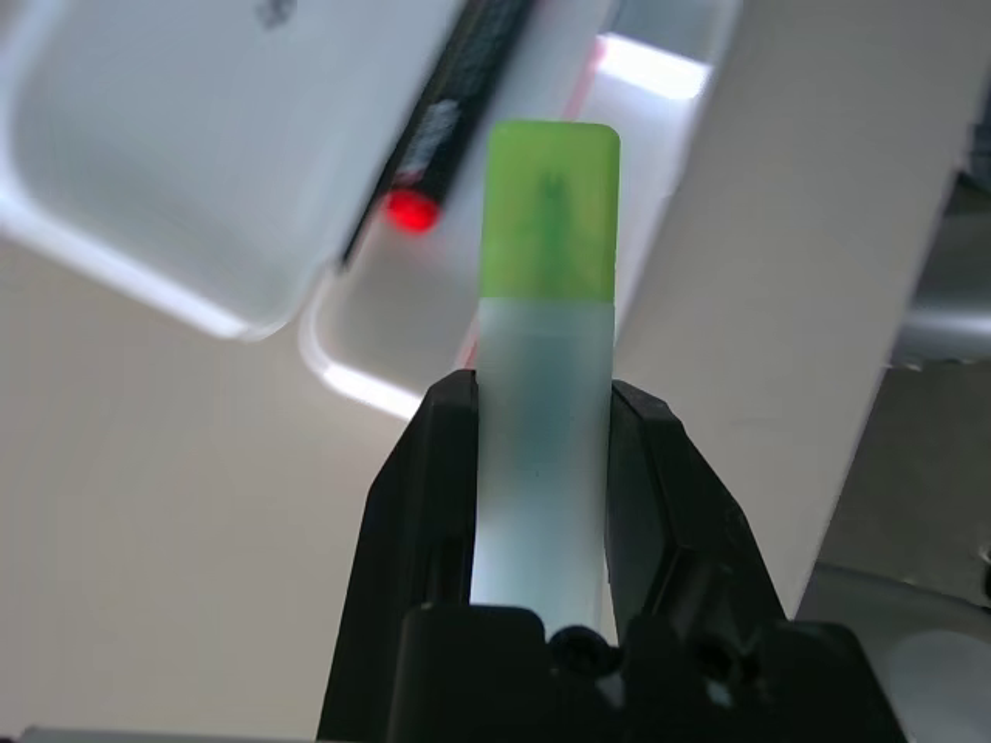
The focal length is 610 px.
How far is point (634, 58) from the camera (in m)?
0.20
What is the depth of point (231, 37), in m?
0.15
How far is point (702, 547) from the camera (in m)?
0.08
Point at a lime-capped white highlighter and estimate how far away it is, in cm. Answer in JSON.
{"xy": [545, 356], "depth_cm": 10.2}
